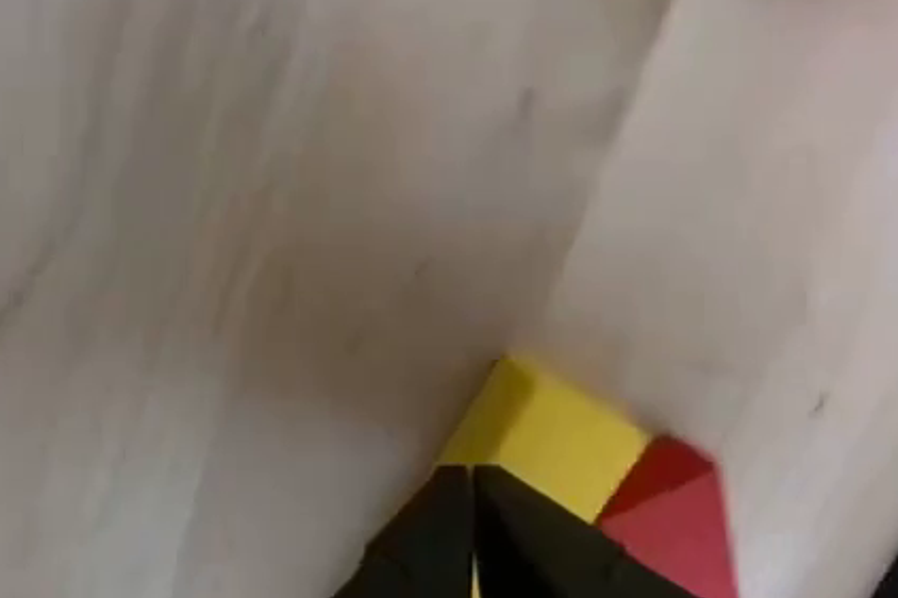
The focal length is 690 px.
To keep the red block seen at (664, 520) in view, which half of the photo should you cover, the left or right? left
Which of the red block seen at (664, 520) or the yellow block seen at (537, 430) has the larger y coordinate if y increases upward in the image? the yellow block
